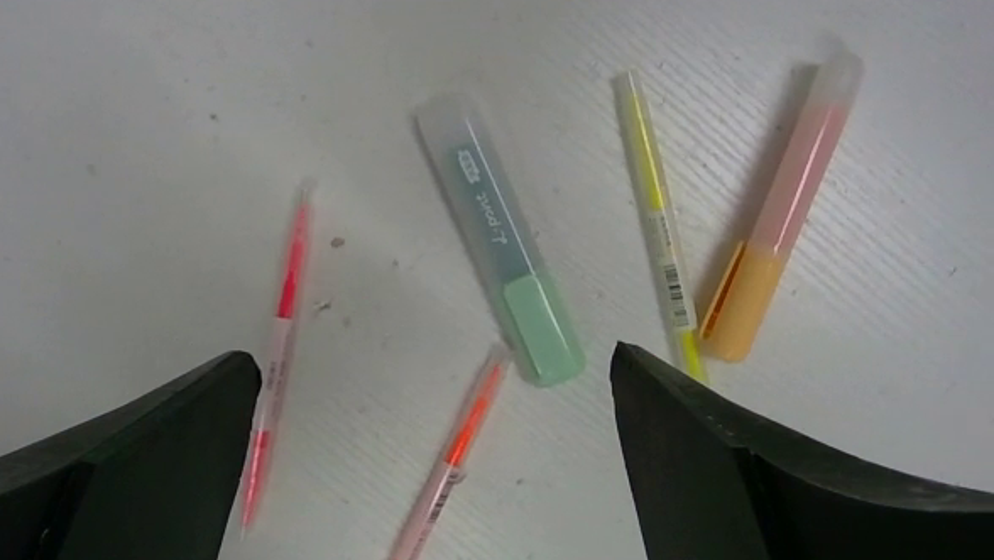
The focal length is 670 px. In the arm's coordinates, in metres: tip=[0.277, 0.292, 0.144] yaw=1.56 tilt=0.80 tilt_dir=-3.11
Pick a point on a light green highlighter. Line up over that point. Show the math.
Light green highlighter: pixel (523, 290)
Where the gripper would land: (458, 302)
Error right in the image ~ 0.026 m
Error up in the image ~ 0.006 m
Image right, in the arm's axes = (cos(yaw), sin(yaw)) = (cos(1.56), sin(1.56)) = (0.011, 1.000)
Image up, in the arm's axes = (-sin(yaw), cos(yaw)) = (-1.000, 0.011)
Move = error right * image right + error up * image up = 0.026 * (0.011, 1.000) + 0.006 * (-1.000, 0.011) = (-0.006, 0.026) m
Target = tip + move = (0.277, 0.292) + (-0.006, 0.026) = (0.271, 0.318) m
Distance to move = sqrt((-0.006)**2 + 0.026**2) = 0.027 m
Lined up before moving (within 0.02 m)? 0.027 >= 0.02, so no
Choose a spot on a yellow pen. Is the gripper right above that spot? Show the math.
Yellow pen: pixel (646, 166)
Where the gripper would land: (458, 302)
Error right in the image ~ 0.073 m
Error up in the image ~ 0.053 m
Image right, in the arm's axes = (cos(yaw), sin(yaw)) = (cos(1.56), sin(1.56)) = (0.011, 1.000)
Image up, in the arm's axes = (-sin(yaw), cos(yaw)) = (-1.000, 0.011)
Move = error right * image right + error up * image up = 0.073 * (0.011, 1.000) + 0.053 * (-1.000, 0.011) = (-0.052, 0.074) m
Target = tip + move = (0.277, 0.292) + (-0.052, 0.074) = (0.225, 0.366) m
Distance to move = sqrt((-0.052)**2 + 0.074**2) = 0.090 m
Lined up (within 0.02 m)? 0.090 >= 0.02, so no
